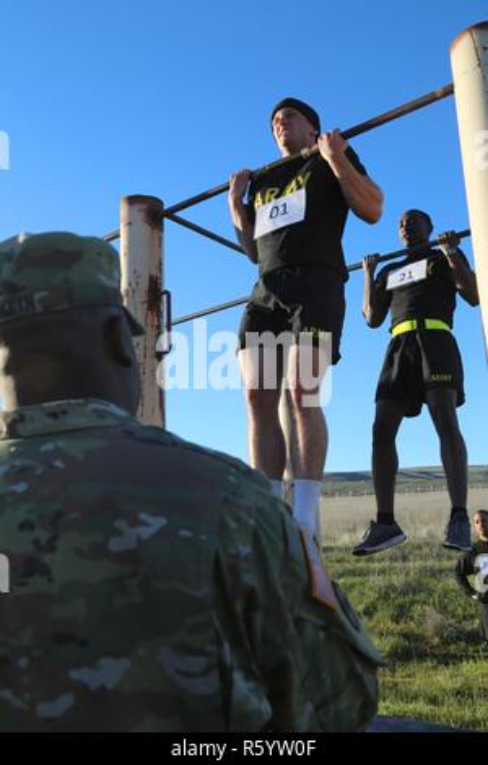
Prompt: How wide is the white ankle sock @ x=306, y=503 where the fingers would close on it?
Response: about 9cm

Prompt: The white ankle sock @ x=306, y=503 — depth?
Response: about 478cm

